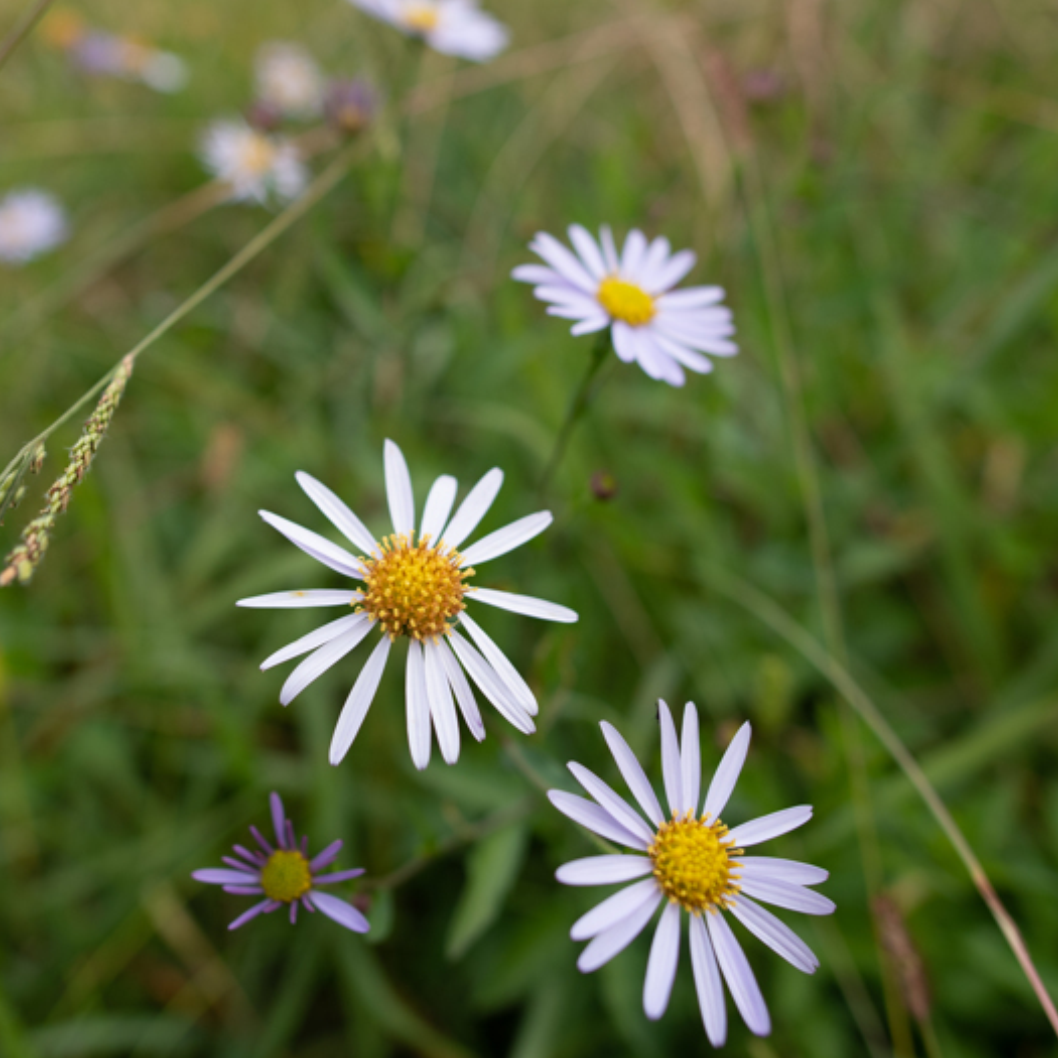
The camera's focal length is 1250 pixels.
<question>check: width of the white daisy flower seen at <688, 877> < 20 millimetres?
(a) Yes (b) No</question>
<answer>(b)</answer>
<question>Jaw opening for the small purple flower seen at <285, 877>?</question>
<answer>16 millimetres.</answer>
<question>Report the depth value at the white daisy flower seen at <688, 877>.
(a) 239 millimetres (b) 441 millimetres (c) 814 millimetres (d) 129 millimetres</question>
<answer>(d)</answer>
<question>How far back from the lens is the small purple flower seen at <285, 877>?
(a) 459 millimetres (b) 67 millimetres (c) 242 millimetres (d) 128 millimetres</question>
<answer>(d)</answer>
